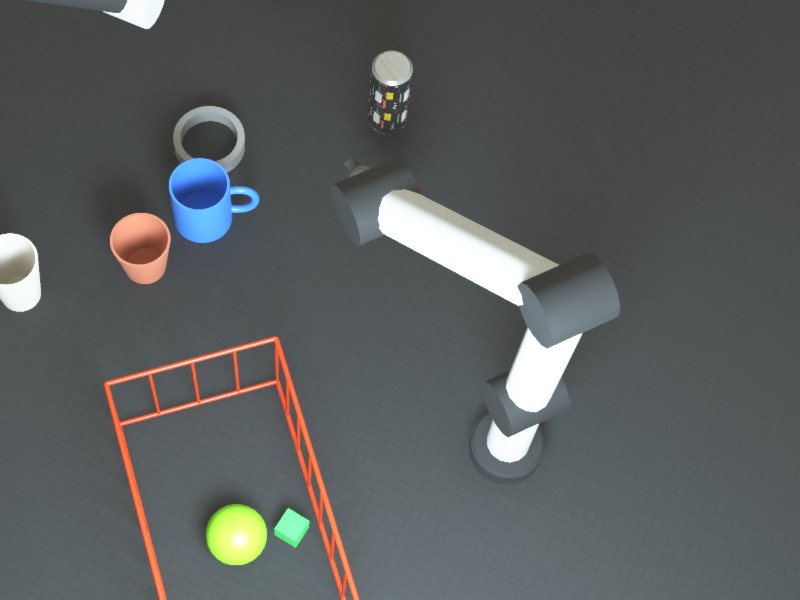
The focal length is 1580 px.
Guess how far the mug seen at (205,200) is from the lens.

about 2.08 meters

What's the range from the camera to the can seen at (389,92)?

about 2.04 meters

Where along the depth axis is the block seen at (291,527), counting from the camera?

about 1.88 meters

